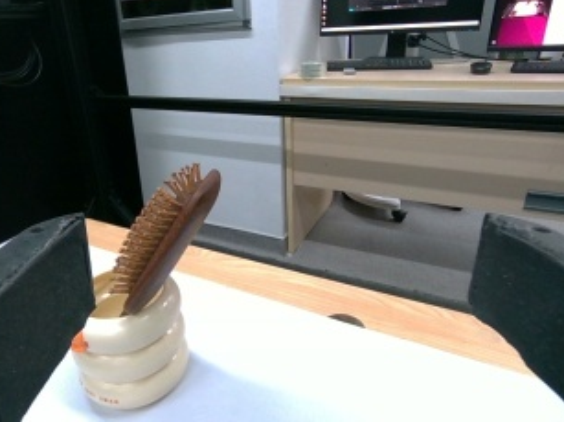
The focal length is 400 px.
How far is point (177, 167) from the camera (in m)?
1.809
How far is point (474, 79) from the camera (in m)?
1.186
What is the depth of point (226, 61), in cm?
149.0
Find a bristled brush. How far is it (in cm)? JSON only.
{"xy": [169, 221], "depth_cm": 28.2}
